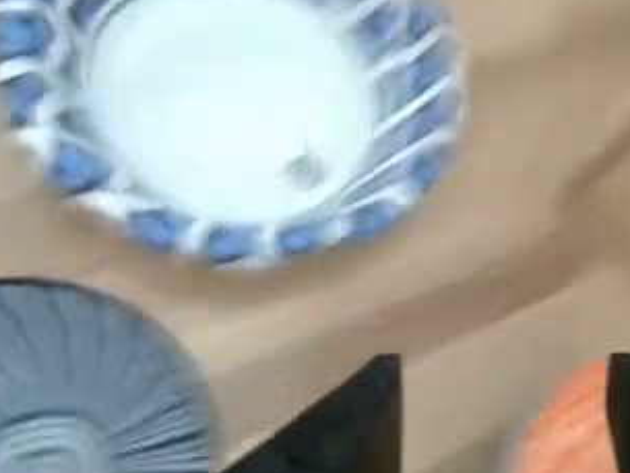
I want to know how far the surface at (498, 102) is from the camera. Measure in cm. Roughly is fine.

The surface at (498, 102) sits about 36 cm away.

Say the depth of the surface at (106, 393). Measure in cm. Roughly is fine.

About 32 cm.

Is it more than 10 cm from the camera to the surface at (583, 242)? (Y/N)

Y

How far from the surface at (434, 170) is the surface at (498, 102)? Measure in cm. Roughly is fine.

About 7 cm apart.

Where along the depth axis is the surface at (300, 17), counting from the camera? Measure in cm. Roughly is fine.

The surface at (300, 17) sits about 39 cm away.

